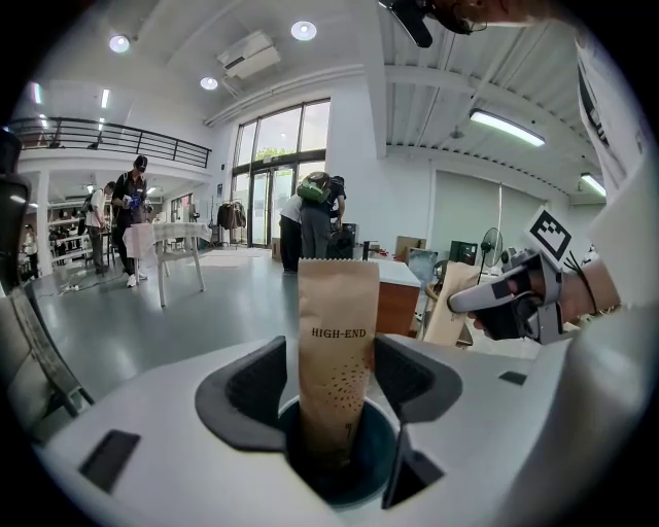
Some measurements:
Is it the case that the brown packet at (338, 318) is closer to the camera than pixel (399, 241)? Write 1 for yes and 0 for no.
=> 1
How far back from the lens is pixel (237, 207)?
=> 4.06 m.
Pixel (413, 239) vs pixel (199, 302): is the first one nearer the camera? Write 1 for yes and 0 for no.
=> 0
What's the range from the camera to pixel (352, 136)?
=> 2.88 m.
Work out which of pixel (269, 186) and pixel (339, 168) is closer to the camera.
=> Pixel (339, 168).
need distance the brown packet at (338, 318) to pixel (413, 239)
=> 3.40 m.
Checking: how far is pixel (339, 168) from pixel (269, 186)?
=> 2.13 m.
